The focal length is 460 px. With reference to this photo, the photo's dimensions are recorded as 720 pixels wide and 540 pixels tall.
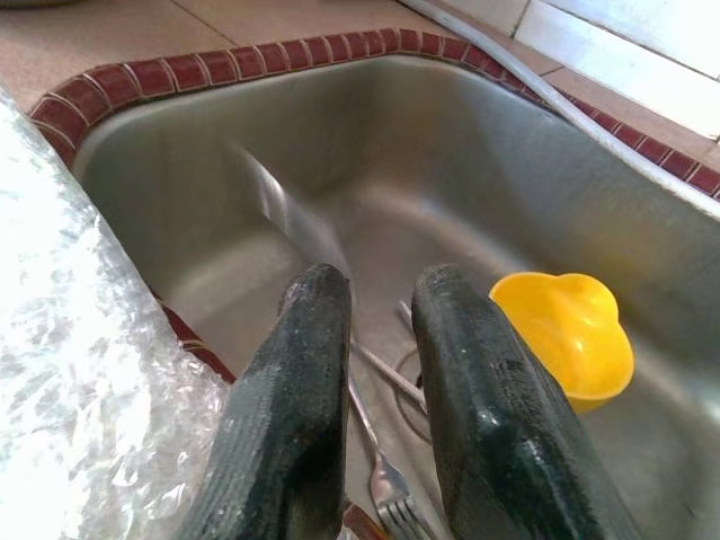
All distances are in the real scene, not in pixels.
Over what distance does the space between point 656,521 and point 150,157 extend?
369 mm

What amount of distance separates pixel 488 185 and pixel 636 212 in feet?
0.366

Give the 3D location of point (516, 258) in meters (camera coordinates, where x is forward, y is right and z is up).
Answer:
(0.387, 0.134, 0.010)

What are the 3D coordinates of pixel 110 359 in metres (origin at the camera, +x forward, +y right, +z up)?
(0.083, -0.046, -0.016)

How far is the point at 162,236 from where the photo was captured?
27.7cm

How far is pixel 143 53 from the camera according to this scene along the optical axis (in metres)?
0.234

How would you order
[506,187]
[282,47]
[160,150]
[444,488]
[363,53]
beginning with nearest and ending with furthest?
[444,488] < [160,150] < [282,47] < [363,53] < [506,187]

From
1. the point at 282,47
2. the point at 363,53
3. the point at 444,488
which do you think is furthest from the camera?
the point at 363,53

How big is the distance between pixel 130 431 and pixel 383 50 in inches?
12.99

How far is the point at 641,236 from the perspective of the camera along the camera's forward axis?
31.6cm

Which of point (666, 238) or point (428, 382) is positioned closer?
point (428, 382)

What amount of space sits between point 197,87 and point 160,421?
21.1 cm

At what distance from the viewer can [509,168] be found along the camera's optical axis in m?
0.360

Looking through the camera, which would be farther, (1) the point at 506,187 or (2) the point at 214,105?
(1) the point at 506,187

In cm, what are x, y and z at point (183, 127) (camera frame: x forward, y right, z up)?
(24.3, -9.6, 7.7)

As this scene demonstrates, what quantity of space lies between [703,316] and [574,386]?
0.105m

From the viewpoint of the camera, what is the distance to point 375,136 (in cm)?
38.1

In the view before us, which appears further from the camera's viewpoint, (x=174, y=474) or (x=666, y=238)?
(x=666, y=238)

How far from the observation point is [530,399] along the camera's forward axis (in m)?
0.060

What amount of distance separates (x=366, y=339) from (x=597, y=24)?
1.033ft

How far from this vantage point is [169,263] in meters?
0.297

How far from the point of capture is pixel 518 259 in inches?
15.19

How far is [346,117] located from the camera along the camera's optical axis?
0.347 metres
